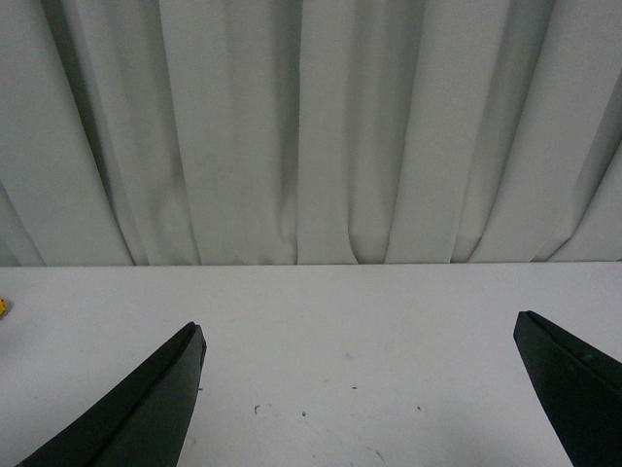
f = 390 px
Checking the surface at (141, 328) against the surface at (379, 245), the one with less depth is the surface at (141, 328).
The difference in camera distance, the surface at (68, 221) minus the surface at (86, 92), is 7.1 cm.
As far as I can tell, the surface at (522, 44) is 40.5 cm from the camera.
Between the surface at (317, 340) and the surface at (8, 227), the one that lies farther from the camera is the surface at (8, 227).
